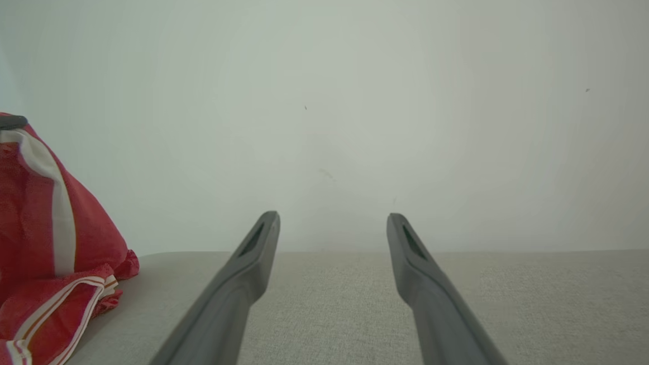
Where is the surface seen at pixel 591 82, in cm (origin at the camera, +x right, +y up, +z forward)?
(48.3, 18.2, 47.6)

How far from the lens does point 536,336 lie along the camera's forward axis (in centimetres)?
22.1

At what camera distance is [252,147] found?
0.726m

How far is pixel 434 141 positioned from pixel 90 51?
0.933 meters

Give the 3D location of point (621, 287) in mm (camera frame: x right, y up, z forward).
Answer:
(309, -108, 253)

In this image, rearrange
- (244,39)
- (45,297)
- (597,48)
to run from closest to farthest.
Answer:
(45,297)
(597,48)
(244,39)

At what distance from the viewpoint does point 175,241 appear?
0.847 meters

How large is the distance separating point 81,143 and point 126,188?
0.198 metres

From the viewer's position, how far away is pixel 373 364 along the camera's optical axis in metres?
0.232

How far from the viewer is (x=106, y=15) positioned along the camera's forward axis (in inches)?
28.93

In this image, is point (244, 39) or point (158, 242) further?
point (158, 242)

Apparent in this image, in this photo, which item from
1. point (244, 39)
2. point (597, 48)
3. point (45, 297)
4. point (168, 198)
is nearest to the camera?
point (45, 297)

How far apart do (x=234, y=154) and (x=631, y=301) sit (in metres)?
0.765

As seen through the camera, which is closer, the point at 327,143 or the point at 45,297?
the point at 45,297

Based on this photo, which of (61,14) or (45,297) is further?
(61,14)

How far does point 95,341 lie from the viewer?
1.054ft

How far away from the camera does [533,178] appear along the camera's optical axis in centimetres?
54.0

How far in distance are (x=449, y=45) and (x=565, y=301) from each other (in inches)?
18.85

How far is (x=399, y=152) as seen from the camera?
24.16 inches

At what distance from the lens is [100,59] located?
2.576 feet

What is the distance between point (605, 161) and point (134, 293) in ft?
2.819

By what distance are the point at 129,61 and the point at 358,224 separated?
0.740 meters

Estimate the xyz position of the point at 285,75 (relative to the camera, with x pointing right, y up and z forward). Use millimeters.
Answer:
(-90, 245, 657)
